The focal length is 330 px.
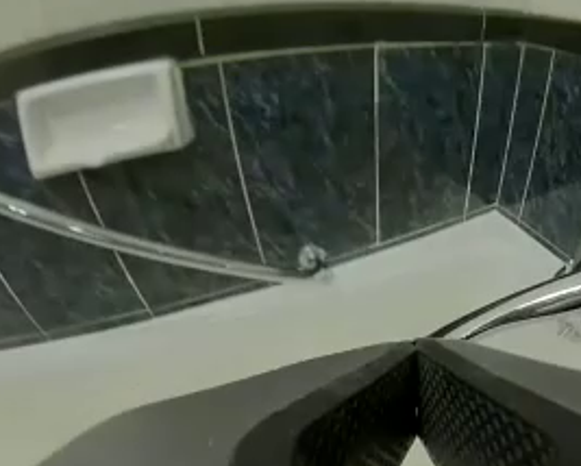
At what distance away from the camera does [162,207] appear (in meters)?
0.533

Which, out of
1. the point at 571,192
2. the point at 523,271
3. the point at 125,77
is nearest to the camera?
the point at 125,77

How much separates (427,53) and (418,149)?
181 mm

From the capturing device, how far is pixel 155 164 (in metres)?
0.491

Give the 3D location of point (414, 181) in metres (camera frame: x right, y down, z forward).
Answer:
(0.239, -0.098, 0.609)

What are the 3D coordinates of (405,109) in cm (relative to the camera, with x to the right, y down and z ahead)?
(19.0, -21.1, 51.3)

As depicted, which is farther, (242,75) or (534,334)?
(534,334)

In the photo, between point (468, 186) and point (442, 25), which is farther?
point (468, 186)

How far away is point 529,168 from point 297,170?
0.493m

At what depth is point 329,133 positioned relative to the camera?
1.692ft

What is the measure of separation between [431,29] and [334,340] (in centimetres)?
56.7

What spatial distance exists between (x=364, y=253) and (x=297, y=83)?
0.377 meters

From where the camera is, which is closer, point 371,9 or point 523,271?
point 371,9

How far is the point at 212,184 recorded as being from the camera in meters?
0.527

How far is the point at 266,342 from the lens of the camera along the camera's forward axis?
0.608 metres

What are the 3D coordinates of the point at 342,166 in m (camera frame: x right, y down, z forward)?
(0.086, -0.113, 0.556)

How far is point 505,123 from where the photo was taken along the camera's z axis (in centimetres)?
57.2

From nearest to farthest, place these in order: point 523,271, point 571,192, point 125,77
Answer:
point 125,77 < point 571,192 < point 523,271

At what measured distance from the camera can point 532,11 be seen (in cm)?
41.7

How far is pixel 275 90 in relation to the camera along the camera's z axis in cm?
46.0

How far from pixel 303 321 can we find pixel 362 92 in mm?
420

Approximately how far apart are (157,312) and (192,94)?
1.341 feet

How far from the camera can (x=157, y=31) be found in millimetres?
383
